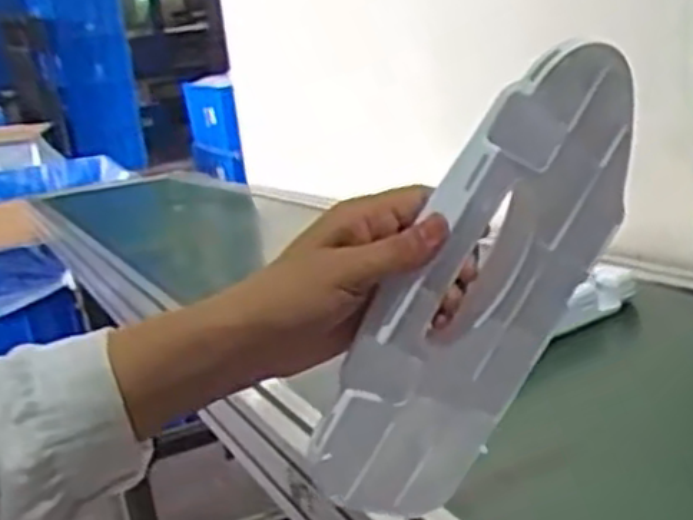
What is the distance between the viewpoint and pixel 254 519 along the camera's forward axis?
2540 millimetres

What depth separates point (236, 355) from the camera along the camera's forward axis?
18.14 inches

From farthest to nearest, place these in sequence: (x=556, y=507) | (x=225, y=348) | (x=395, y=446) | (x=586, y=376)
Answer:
(x=586, y=376), (x=556, y=507), (x=395, y=446), (x=225, y=348)

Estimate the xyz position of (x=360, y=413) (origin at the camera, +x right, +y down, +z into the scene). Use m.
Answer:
(0.007, 0.078, 0.492)

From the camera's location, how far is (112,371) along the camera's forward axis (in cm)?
47.1

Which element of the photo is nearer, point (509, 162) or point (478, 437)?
point (509, 162)

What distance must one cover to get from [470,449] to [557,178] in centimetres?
17.0

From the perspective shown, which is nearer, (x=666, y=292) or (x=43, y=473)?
(x=43, y=473)

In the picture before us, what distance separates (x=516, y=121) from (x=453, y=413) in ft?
0.554

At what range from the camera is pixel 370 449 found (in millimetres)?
502

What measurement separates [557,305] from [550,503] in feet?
0.487

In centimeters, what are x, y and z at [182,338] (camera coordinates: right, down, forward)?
(-7.7, 3.7, 46.6)

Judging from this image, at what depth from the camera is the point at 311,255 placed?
46.3 cm

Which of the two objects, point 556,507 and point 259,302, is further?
point 556,507

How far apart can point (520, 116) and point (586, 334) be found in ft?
1.584

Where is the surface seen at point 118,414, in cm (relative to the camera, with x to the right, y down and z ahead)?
(-10.8, 7.4, 47.3)

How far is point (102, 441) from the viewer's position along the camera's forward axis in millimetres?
473

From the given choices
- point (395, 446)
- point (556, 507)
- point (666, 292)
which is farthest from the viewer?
point (666, 292)

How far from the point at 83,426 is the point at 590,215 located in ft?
0.929

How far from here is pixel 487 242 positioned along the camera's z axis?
0.489m

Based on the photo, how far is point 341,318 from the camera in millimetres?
460

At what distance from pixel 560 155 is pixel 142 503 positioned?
2150mm

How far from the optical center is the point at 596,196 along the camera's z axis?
20.47 inches
